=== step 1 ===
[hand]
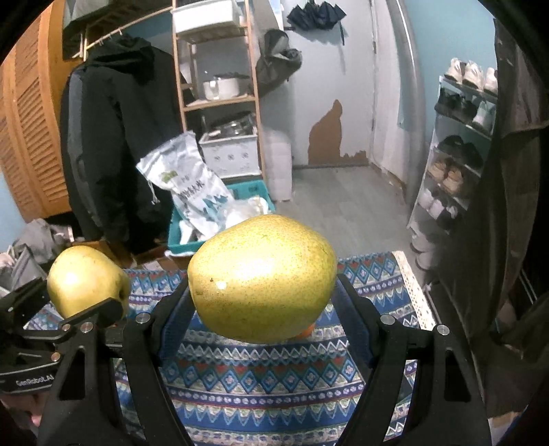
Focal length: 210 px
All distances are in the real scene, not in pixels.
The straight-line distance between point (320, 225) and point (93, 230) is 112 centimeters.
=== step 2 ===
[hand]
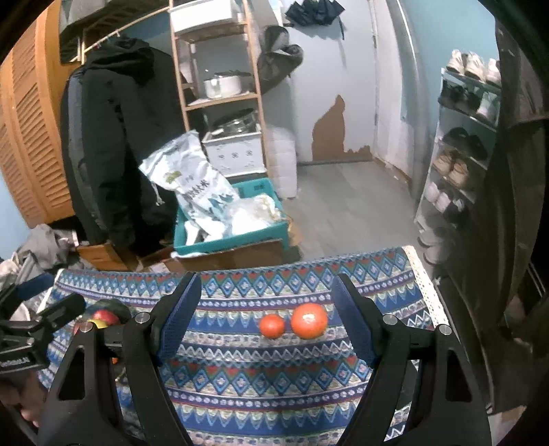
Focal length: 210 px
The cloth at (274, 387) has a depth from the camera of 28 centimeters.
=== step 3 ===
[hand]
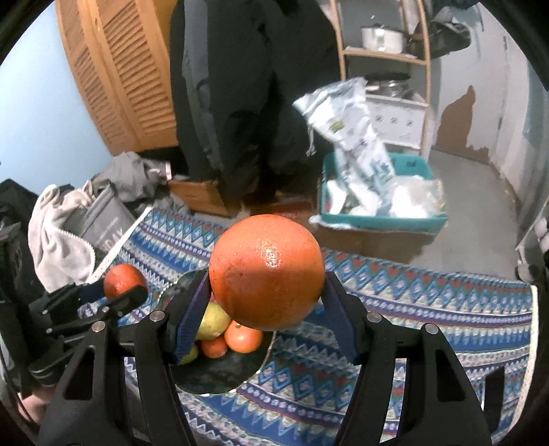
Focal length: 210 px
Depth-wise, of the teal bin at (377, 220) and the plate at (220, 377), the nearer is the plate.
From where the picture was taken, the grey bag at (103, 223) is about 56 centimeters away.
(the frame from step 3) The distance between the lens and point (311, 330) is 29 centimeters.
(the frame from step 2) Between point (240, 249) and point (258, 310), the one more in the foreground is point (258, 310).
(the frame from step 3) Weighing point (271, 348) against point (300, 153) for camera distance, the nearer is point (271, 348).
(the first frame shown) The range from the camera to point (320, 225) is 115 centimeters.
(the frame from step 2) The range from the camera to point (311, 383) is 28 centimeters.
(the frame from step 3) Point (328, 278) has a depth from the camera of 10 centimeters.
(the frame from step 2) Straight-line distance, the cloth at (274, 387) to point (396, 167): 174 centimeters.
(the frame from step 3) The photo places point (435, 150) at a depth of 112 centimeters.
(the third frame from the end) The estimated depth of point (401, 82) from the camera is 104 centimeters.
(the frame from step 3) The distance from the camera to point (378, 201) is 50 centimeters.
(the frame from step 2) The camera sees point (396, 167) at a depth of 145 centimeters.
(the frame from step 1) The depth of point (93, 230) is 65 centimeters.
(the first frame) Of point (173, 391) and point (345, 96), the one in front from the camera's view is point (173, 391).
